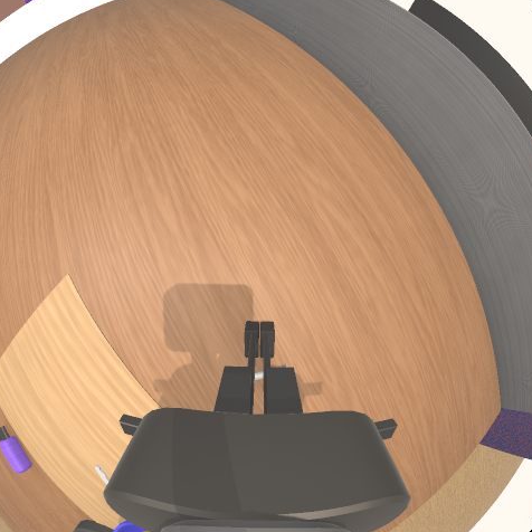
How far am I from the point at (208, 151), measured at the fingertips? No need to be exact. Distance from the fingertips to the point at (208, 151): 0.18 metres.
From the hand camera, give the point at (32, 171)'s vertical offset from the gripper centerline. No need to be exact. In the end effector frame, the vertical misalignment between the approach axis and the point at (32, 171) is 0.17 metres up.
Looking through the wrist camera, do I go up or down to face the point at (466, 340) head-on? In the wrist camera image, pointing straight at the point at (466, 340) requires the gripper to move down.
